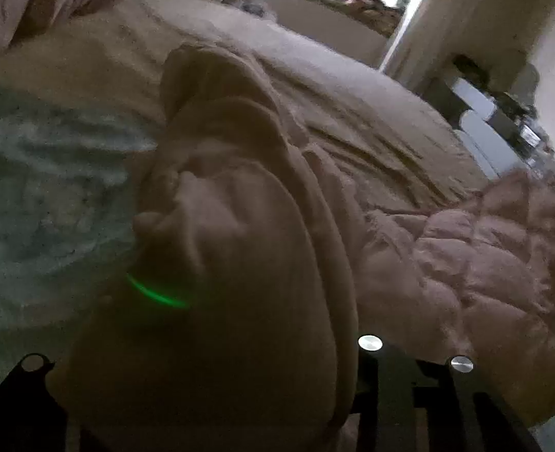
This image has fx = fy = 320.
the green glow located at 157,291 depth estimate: 2.5 inches
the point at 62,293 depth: 7.9 inches
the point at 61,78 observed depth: 15.4 inches
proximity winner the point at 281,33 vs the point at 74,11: the point at 74,11
